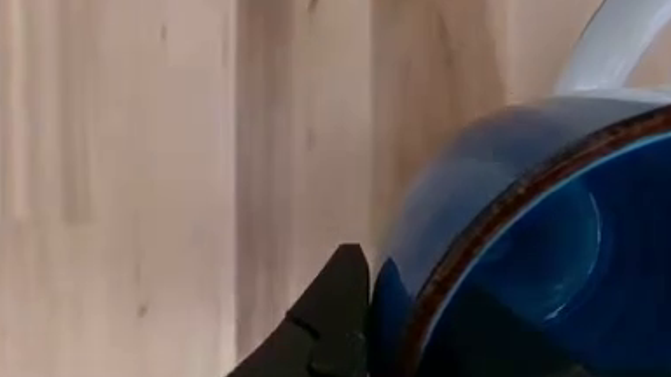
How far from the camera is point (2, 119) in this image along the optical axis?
185 millimetres

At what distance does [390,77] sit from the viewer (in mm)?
184

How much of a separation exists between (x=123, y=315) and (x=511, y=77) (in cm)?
14.8

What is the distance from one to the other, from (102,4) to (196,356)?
0.120 metres

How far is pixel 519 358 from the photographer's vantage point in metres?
0.065

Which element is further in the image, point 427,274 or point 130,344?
point 130,344

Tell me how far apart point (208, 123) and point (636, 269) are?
131 mm

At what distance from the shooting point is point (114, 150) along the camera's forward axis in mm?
185

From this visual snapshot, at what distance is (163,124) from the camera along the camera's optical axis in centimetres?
18.5

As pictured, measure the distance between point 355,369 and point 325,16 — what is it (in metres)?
0.143

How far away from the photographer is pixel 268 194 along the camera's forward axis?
18.5cm

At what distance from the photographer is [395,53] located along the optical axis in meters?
0.184

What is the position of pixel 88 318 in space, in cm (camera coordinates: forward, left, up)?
(18.7, 8.1, -4.3)

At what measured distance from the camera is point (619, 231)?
14.8cm

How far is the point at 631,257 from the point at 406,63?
0.087 meters

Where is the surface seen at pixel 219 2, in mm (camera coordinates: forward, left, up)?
(184, 38, 61)

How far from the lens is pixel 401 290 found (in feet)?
0.261

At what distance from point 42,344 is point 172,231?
0.188 feet

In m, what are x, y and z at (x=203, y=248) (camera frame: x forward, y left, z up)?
(0.186, 0.043, -0.019)

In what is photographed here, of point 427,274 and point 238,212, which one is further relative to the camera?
point 238,212

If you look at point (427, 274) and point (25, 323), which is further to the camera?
point (25, 323)
